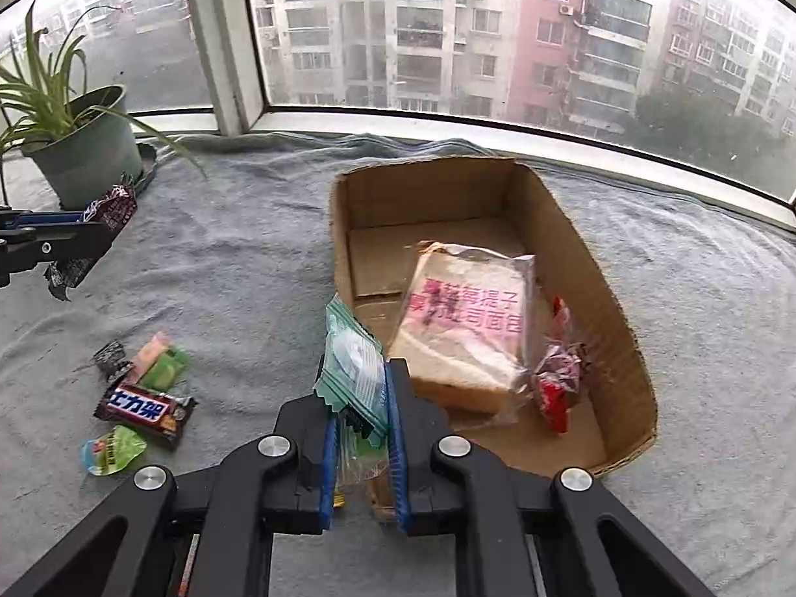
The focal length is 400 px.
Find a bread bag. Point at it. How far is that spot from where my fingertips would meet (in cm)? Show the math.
Where the fingertips would meet: at (360, 378), depth ≈ 12.9 cm
Bread bag: at (469, 322), depth ≈ 24.2 cm
Ahead = object depth − fingertip depth = 24.2 − 12.9 = 11.3 cm
Right of the fingertips ≈ 6.9 cm
Down from the fingertips ≈ -0.2 cm
Distance = √(ahead² + right² + down²) = √(11.3² + 6.9² + (-0.2)²) = 13.2 cm
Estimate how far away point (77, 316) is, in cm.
31.3
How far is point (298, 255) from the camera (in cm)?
34.8
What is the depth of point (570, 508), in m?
0.055
